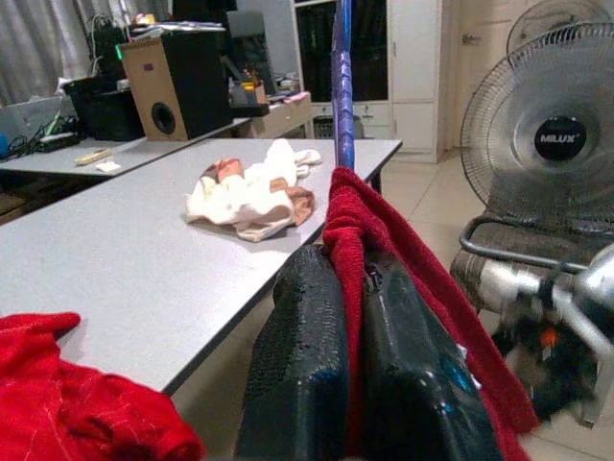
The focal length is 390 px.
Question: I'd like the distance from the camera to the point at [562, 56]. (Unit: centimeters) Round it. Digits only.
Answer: 86

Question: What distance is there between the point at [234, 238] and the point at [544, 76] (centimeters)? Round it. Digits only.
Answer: 79

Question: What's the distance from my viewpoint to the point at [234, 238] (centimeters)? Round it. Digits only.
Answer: 66

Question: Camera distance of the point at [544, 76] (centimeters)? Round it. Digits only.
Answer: 88

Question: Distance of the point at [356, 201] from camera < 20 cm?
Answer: yes

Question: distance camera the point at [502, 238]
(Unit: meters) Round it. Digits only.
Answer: 1.10

